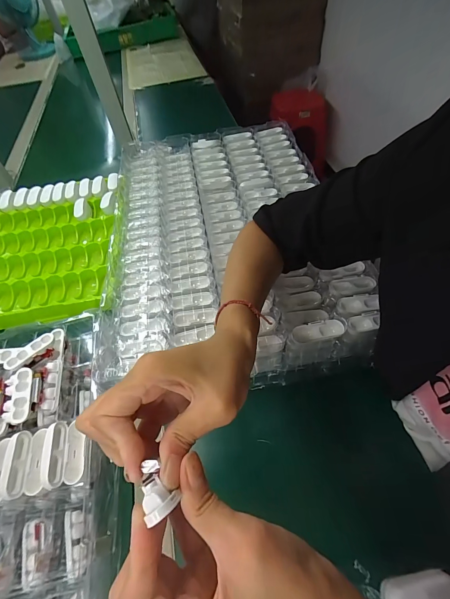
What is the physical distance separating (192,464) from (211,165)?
60.0cm

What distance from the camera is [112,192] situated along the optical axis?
0.653m

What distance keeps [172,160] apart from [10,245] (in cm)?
40.7

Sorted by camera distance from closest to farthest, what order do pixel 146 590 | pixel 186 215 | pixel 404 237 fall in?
pixel 146 590 → pixel 404 237 → pixel 186 215

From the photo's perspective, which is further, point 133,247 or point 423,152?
point 133,247

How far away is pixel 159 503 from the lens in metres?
0.154

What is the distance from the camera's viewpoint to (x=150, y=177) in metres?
0.648

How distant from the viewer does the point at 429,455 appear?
1.054ft

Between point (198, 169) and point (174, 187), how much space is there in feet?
0.217

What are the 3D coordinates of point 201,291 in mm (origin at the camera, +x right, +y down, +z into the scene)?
(-35, -11, 436)

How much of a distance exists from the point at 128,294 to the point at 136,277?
0.100ft

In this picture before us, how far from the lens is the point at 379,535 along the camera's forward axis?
12.02 inches

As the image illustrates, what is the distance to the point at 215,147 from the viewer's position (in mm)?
659

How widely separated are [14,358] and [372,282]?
1.624 feet

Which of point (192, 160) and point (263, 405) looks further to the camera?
point (192, 160)

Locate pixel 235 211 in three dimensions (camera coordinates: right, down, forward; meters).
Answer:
(0.019, -0.170, 0.552)

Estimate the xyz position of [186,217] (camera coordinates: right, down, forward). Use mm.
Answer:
(-73, -158, 553)

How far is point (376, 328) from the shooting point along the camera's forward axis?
0.365 m

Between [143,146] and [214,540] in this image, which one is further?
[143,146]

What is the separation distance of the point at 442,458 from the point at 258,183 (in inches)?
19.78

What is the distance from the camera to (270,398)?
0.387m

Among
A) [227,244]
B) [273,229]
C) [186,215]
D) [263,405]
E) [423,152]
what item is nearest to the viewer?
[423,152]

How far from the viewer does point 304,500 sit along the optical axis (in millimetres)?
334
